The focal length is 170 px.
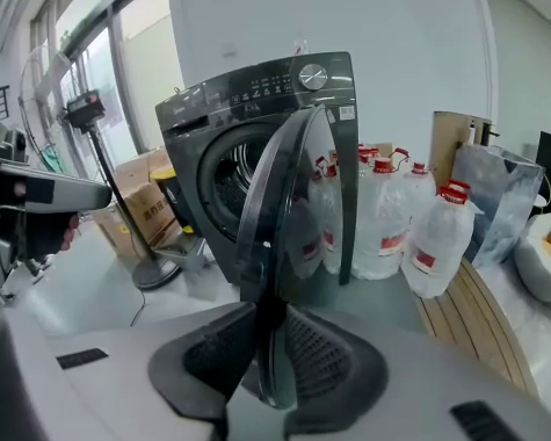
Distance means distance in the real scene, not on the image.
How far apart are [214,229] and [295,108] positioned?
548 mm

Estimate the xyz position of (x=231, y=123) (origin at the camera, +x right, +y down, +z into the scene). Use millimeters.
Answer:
(-126, -278, 453)

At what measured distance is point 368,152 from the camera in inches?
29.76

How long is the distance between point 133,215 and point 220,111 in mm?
1235

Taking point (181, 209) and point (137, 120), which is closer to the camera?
point (181, 209)

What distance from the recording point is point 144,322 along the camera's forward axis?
2.652 ft

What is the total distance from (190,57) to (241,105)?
3.831ft

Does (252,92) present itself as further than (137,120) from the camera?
No

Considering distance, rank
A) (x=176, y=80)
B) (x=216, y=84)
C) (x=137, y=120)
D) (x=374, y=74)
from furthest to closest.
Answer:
1. (x=137, y=120)
2. (x=176, y=80)
3. (x=374, y=74)
4. (x=216, y=84)

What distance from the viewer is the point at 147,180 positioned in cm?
131.6

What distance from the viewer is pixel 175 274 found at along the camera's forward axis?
108.2 centimetres

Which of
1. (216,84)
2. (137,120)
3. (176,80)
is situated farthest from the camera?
(137,120)

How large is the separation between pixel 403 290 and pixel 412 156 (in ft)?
3.374

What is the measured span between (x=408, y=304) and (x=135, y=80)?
2950 mm

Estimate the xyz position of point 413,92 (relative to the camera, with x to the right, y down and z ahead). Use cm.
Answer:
(98.6, -89.2, 87.4)

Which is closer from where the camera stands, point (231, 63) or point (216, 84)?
point (216, 84)

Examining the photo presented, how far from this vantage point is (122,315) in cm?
84.5

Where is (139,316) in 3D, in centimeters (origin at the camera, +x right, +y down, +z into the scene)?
(-82.5, 59.8, 84.0)

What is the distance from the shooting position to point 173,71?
4.004 feet

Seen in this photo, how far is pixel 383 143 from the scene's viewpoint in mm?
1115

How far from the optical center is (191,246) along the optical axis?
1.331 metres

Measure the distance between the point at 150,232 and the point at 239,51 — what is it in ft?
5.228

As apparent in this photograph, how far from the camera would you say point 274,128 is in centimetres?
45.0
